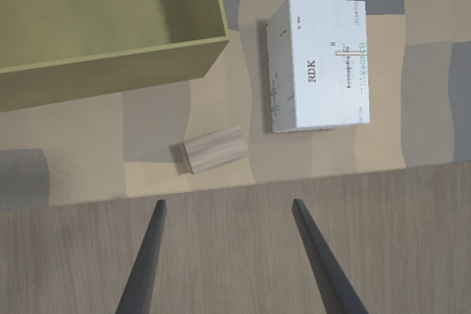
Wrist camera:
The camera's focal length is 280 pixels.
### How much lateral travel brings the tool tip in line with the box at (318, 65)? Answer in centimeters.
6.9 cm to the right.

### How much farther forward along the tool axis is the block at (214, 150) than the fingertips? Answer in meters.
Estimated 0.065 m.

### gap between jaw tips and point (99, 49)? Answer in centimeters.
15.0 cm away.

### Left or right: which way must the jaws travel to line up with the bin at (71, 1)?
Confirmed: left.

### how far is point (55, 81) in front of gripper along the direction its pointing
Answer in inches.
I'd say 2.0 in.

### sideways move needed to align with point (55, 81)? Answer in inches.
Maybe 3.7 in to the left.

